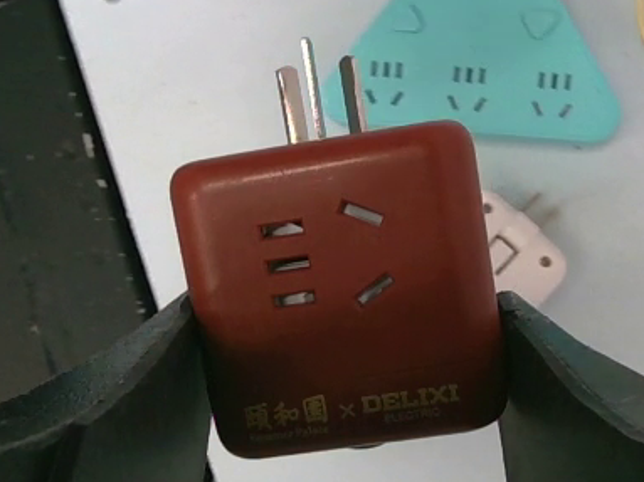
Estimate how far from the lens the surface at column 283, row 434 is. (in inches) 4.9 inches
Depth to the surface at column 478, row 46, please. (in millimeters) 320 millimeters
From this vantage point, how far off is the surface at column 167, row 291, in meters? 0.376 meters
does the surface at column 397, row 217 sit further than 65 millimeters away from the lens Yep
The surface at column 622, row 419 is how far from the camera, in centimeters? 7.3 centimeters
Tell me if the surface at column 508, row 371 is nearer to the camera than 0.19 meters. Yep
